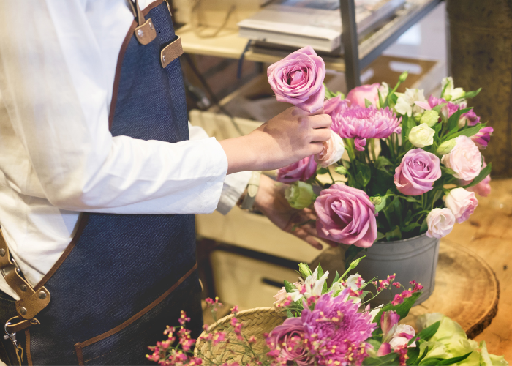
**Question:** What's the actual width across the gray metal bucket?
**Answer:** 12 cm

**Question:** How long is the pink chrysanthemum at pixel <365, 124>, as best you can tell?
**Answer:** 10 cm

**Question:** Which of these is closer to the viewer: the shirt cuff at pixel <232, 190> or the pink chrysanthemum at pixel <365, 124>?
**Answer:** the pink chrysanthemum

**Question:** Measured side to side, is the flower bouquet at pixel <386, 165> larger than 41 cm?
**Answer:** no

